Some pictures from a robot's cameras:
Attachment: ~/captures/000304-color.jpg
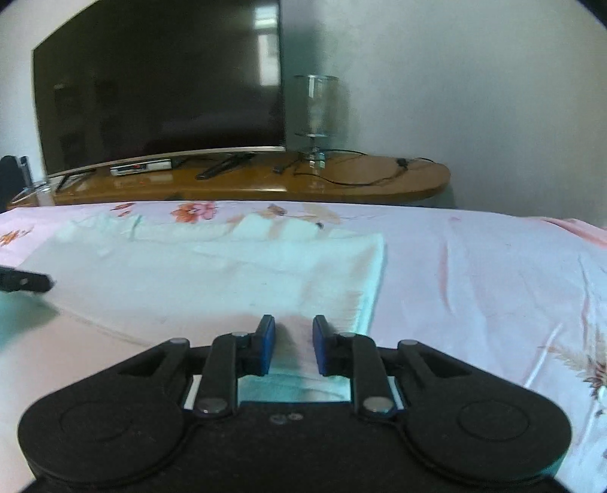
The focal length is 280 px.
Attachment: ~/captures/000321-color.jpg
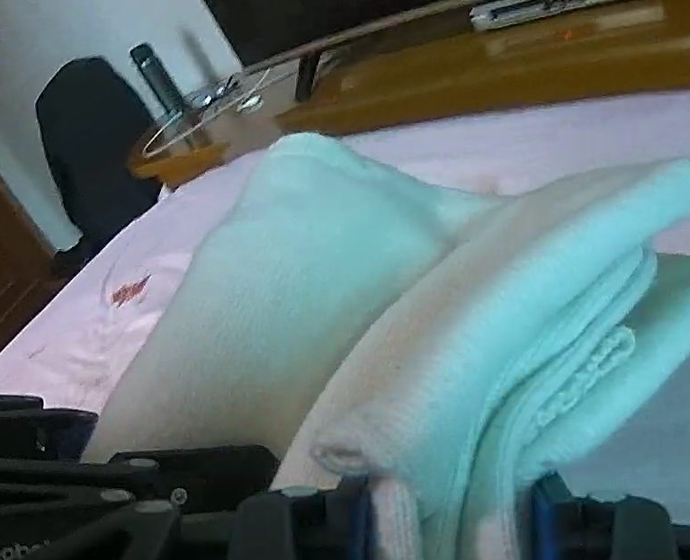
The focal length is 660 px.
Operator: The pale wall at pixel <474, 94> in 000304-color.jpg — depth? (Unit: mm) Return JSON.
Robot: {"estimate_mm": 721}
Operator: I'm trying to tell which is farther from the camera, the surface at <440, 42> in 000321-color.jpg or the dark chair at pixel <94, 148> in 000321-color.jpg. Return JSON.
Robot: {"estimate": "dark chair at pixel <94, 148> in 000321-color.jpg"}
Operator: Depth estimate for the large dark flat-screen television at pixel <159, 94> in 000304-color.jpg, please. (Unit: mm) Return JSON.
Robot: {"estimate_mm": 688}
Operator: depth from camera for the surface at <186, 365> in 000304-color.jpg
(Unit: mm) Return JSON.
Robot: {"estimate_mm": 79}
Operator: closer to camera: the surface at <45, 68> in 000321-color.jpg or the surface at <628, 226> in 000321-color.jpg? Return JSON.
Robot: {"estimate": "surface at <628, 226> in 000321-color.jpg"}
